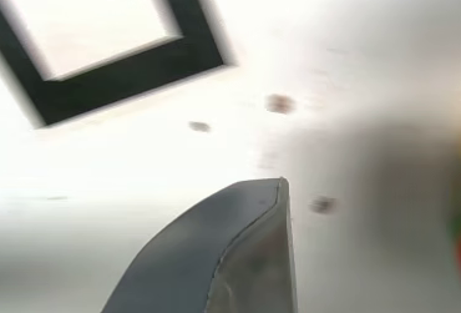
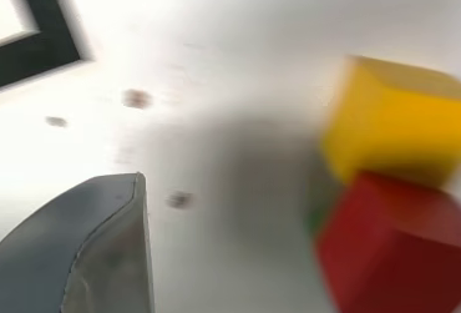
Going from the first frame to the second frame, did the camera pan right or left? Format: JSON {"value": "right"}
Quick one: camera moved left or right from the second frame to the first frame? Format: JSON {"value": "left"}
